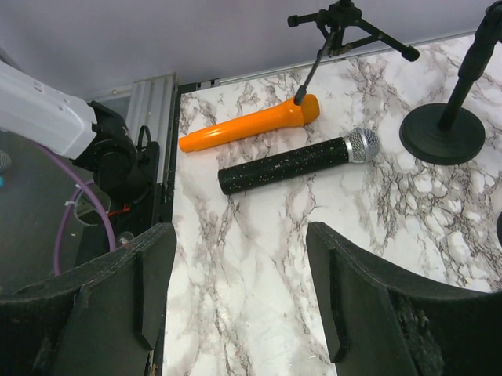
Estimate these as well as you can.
Q1. If this photo were flipped top-to-bottom, on which side would the microphone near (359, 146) appear, left or right?
A1. Right

Q2. If this photo were rotated a quarter turn clockwise, which part would the microphone end up in, top or bottom?
A2. Bottom

